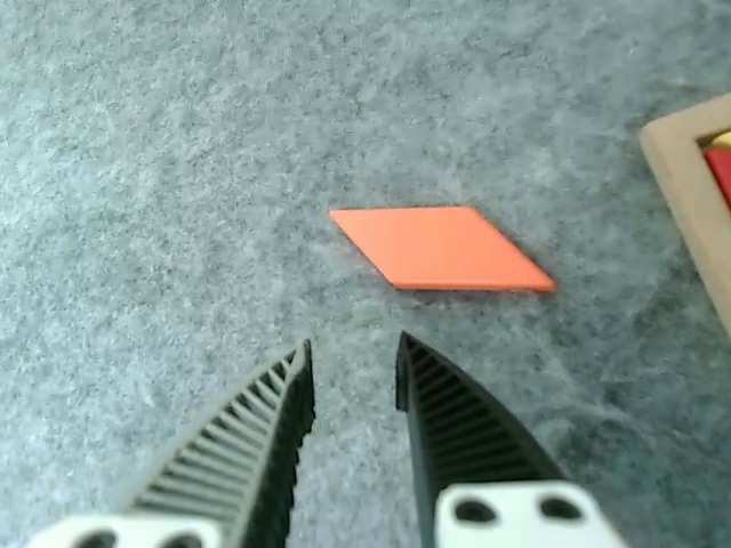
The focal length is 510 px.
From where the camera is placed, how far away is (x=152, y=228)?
0.646ft

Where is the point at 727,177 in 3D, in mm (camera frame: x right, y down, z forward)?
(94, -27, 134)

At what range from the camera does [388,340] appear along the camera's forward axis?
0.520ft

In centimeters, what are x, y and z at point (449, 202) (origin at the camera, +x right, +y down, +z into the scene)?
(2.7, -2.4, 16.2)

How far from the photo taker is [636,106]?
15.1cm

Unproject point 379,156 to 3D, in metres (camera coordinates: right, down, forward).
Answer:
(0.005, -0.041, 0.173)

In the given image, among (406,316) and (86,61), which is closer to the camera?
(406,316)

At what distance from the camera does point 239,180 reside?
0.19m

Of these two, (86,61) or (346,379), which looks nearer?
(346,379)

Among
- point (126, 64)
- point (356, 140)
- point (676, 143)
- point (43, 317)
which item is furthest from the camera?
point (126, 64)

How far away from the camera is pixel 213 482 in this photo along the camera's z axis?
8.3cm

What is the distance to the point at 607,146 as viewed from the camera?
152 mm

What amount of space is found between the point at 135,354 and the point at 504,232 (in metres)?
0.14

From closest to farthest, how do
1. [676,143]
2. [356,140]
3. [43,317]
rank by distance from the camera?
[676,143] → [356,140] → [43,317]

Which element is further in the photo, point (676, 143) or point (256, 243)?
point (256, 243)

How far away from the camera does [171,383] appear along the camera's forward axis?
178 millimetres

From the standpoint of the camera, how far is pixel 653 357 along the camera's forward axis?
5.38 inches

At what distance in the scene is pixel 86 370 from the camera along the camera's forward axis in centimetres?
19.0

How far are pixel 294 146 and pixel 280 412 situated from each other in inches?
4.44

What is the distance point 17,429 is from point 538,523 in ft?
0.65

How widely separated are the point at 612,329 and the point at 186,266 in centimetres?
14.2

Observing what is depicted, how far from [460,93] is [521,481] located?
128mm

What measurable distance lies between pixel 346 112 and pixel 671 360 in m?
0.13
